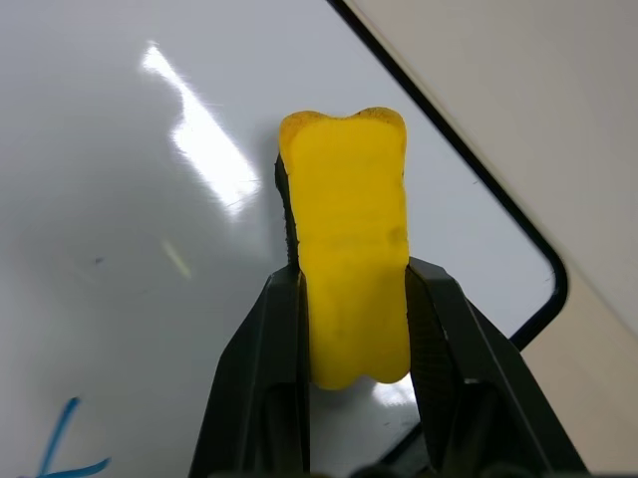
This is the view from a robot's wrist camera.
What's the range from the camera to point (277, 397)? Use metres. Roughly is fine. Format: JSON -> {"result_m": 0.06}
camera to point (458, 332) distance pls
Use metres. Roughly is fine. Format: JSON -> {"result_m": 0.07}
is the camera less than 0.3 metres away from point (493, 216)
Format: JSON -> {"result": true}
distance from camera to point (315, 16)? Use metres. Roughly is fine. Format: JSON -> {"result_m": 0.12}
If you measured straight from point (219, 105) to point (315, 16) with a ruler, what would you get? Use metres. Roughly is fine. Format: JSON -> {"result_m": 0.04}
How far is point (530, 284) from me, looking through this camera? Use metres. Roughly is fine. Format: JSON -> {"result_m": 0.12}
How far from the camera would you say point (267, 261) is? Use metres. Roughly is fine. Format: JSON -> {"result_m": 0.11}
